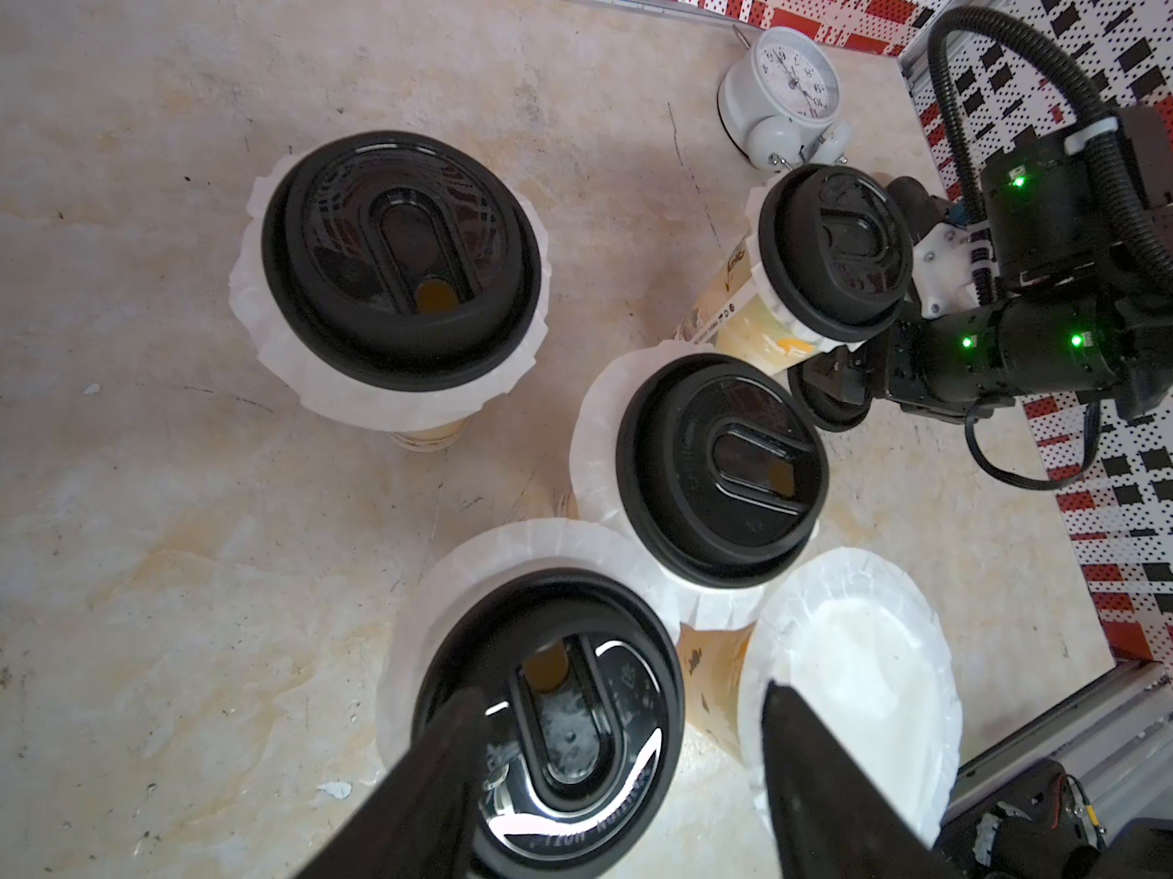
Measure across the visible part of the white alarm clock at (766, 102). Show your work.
Real span ≈ 12.4 cm
Edge pixels: (719, 111), (841, 88)
Apparent span = sqrt((841 - 719)^2 + (111 - 88)^2) = 124 px
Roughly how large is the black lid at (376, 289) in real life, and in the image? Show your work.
Real span ≈ 8.3 cm
Edge pixels: (320, 358), (481, 165)
Apparent span = sqrt((481 - 320)^2 + (358 - 165)^2) = 251 px
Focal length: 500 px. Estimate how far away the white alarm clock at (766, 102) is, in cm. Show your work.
Depth = focal length * real span / apparent span = 500 * 12.4 / 124 = 50.0 cm
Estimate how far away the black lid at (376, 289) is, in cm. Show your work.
Depth = focal length * real span / apparent span = 500 * 8.3 / 251 = 16.5 cm
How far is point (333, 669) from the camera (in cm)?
28.3
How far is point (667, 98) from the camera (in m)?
0.476
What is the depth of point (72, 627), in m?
0.249
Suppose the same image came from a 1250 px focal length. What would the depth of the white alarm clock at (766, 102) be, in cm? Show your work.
Depth = focal length * real span / apparent span = 1250 * 12.4 / 124 = 125.0 cm
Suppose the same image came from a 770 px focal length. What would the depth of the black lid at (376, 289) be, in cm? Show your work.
Depth = focal length * real span / apparent span = 770 * 8.3 / 251 = 25.5 cm
